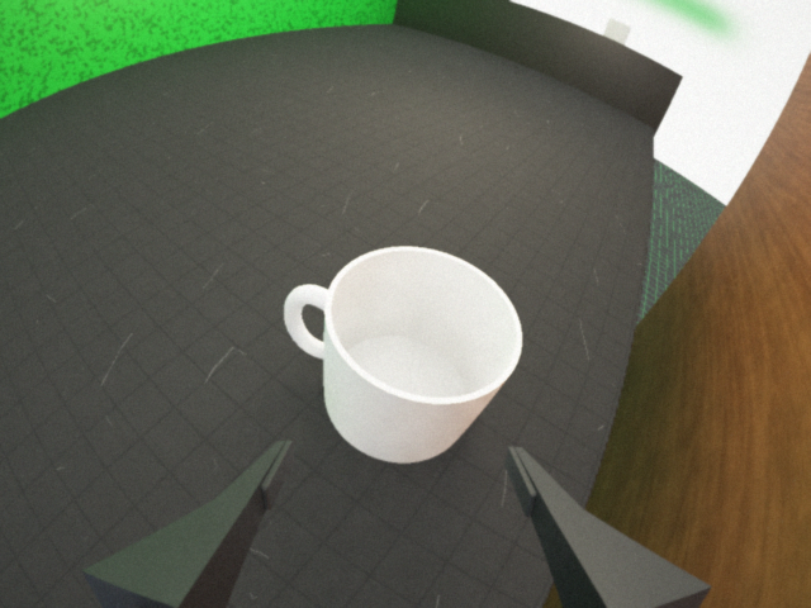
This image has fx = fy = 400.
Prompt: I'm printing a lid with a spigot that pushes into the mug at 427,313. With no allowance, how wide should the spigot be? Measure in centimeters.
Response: 9.3 cm

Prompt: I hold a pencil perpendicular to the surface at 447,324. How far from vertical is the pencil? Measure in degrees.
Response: 88°

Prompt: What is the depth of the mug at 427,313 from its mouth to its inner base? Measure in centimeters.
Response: 7.6 cm

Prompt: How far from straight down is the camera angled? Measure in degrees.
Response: 44°

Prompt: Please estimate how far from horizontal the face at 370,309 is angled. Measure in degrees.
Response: 88°

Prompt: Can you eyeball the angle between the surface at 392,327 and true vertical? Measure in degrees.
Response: 3°

